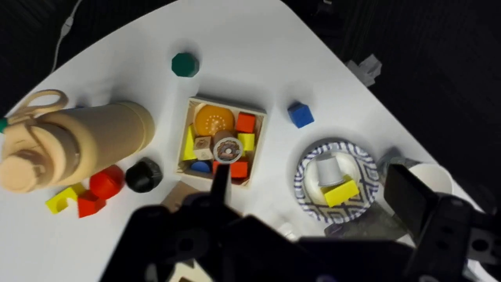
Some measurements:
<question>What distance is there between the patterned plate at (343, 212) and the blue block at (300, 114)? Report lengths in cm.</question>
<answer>Roughly 20.9 cm.</answer>
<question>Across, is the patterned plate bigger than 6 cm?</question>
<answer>Yes.</answer>
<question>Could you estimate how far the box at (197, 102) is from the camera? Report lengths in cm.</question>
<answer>Roughly 48.9 cm.</answer>
